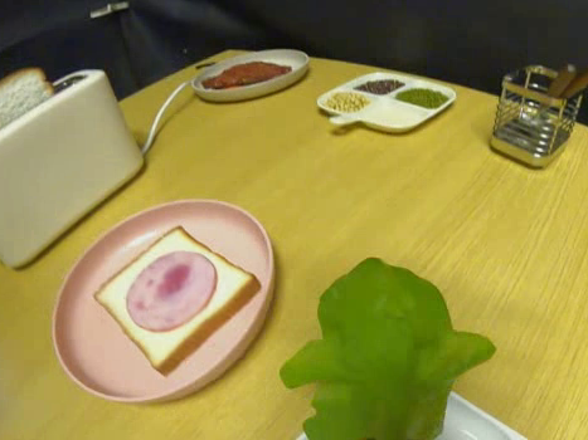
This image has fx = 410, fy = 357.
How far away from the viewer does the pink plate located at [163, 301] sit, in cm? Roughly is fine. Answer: 29
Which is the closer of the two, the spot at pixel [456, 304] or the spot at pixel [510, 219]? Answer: spot at pixel [456, 304]
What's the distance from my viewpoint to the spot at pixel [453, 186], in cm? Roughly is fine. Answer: 39
